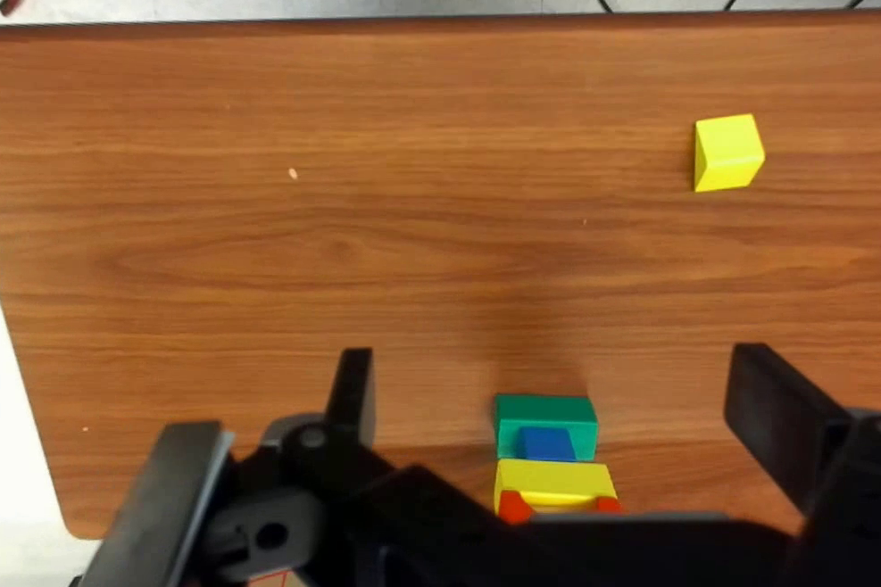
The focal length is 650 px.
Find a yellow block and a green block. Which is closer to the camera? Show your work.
Yellow block: pixel (727, 138), depth ≈ 34.3 cm
Green block: pixel (525, 410), depth ≈ 40.5 cm
Comparison: 34.3 < 40.5
Closer: yellow block
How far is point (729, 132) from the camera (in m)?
0.345
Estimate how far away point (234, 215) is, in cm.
37.9
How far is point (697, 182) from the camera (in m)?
0.358
